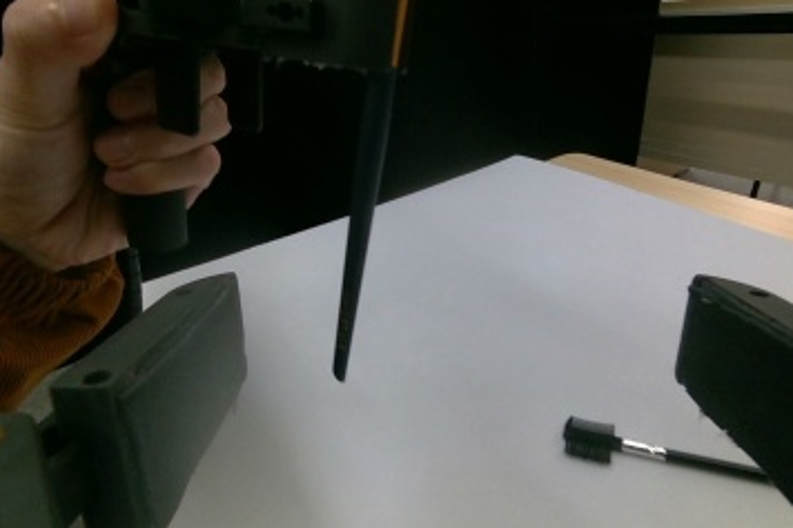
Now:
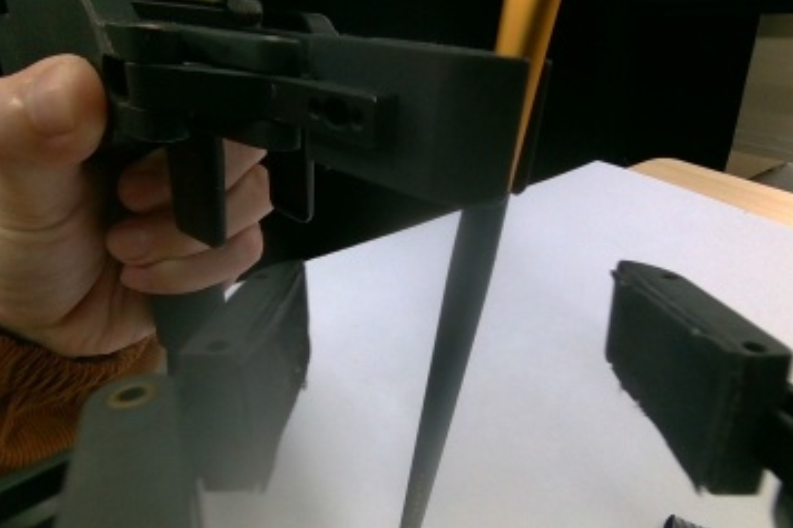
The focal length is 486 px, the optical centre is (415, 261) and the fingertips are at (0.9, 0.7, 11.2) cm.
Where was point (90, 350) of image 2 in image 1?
[67, 259]
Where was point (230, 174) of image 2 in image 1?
[202, 91]
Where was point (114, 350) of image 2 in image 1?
[90, 261]
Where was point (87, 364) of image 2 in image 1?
[62, 279]
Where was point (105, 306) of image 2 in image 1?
[84, 214]
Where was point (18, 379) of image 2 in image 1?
[1, 286]
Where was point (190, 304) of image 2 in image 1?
[155, 219]
